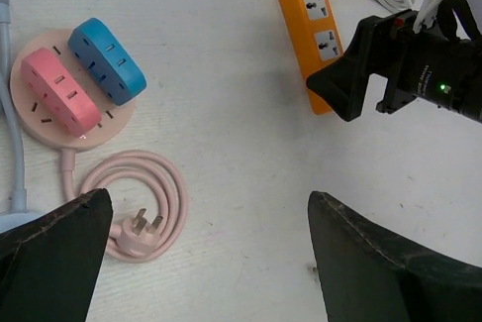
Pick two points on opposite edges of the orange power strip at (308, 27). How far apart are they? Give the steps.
True size ≈ 5.6 cm
Opposite edges: (289, 34), (333, 20)
Size in the image = √((333 − 289)² + (34 − 20)²) = 46 px
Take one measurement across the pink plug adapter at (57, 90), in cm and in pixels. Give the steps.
True size ≈ 6.3 cm
Opposite edges: (29, 55), (89, 130)
Size in the image = √((89 − 29)² + (130 − 55)²) = 96 px
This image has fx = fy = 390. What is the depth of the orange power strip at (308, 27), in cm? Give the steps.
Distance = focal length × true size / size in the image = 390 × 5.6 / 46 = 47.5 cm
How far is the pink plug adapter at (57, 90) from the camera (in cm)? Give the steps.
Distance = focal length × true size / size in the image = 390 × 6.3 / 96 = 25.6 cm
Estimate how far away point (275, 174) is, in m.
0.453
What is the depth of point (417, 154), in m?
0.588
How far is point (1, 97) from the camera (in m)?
0.307
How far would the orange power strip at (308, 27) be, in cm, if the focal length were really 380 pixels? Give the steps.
Distance = focal length × true size / size in the image = 380 × 5.6 / 46 = 46.3 cm
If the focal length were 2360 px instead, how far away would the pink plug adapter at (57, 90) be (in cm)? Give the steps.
Distance = focal length × true size / size in the image = 2360 × 6.3 / 96 = 154.9 cm
